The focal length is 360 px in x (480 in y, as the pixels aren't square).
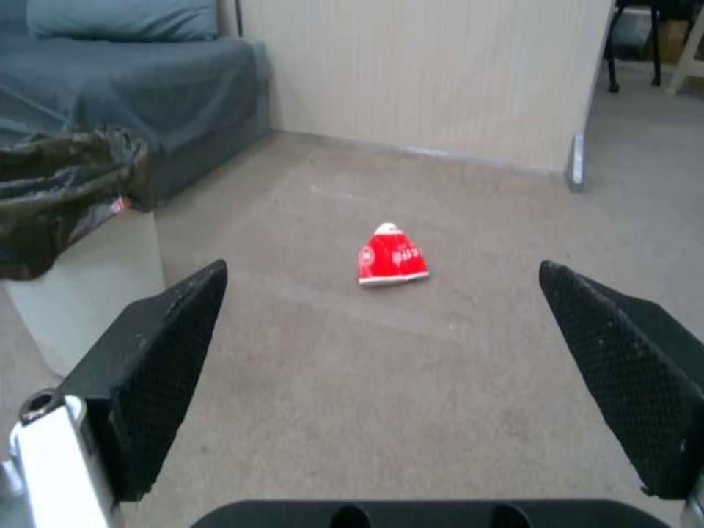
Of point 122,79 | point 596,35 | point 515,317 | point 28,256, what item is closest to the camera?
point 28,256

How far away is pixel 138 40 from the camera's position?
4.391 feet

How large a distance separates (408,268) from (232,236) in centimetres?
46.8

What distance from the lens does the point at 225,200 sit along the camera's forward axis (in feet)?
3.673

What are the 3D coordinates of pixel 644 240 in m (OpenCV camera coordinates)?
(0.802, -0.045, 0.971)

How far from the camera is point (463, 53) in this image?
1.311 m

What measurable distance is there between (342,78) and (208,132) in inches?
22.69

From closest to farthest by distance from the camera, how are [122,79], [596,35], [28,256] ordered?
[28,256], [122,79], [596,35]

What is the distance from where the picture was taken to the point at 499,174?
1.312 m

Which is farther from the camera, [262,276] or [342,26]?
[342,26]

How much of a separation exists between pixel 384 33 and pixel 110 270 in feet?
3.837

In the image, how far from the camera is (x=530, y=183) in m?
1.261

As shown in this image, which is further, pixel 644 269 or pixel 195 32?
pixel 195 32

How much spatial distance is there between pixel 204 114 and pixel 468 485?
1.125 metres

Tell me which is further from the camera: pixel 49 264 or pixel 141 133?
pixel 141 133

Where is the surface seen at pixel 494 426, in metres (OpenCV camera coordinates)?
(0.208, 0.179, 0.520)

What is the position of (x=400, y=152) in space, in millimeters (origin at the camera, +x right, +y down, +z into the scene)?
(193, -334, 1450)

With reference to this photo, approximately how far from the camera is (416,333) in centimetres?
66.4

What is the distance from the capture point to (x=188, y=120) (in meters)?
1.123

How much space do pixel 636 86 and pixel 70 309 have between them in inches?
133.65

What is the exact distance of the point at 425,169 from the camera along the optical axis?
1.337 meters

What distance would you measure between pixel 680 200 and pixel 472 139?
0.692 metres

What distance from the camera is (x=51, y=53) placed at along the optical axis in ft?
3.444
